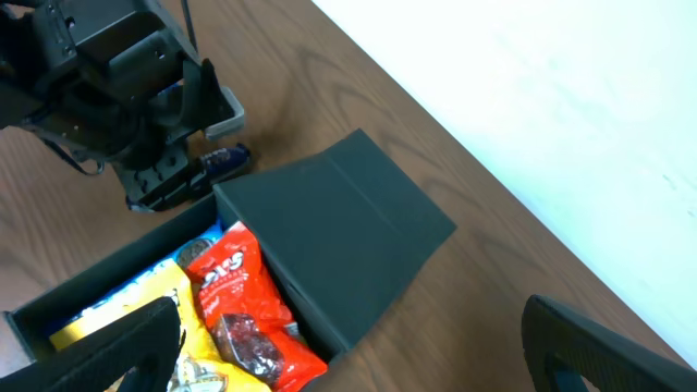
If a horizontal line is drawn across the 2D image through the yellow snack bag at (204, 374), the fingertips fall above it.
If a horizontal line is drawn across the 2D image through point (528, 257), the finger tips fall below it.
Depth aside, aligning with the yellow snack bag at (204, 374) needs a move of 113 mm to the left and 175 mm down.
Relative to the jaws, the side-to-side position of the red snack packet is 88 mm to the left.
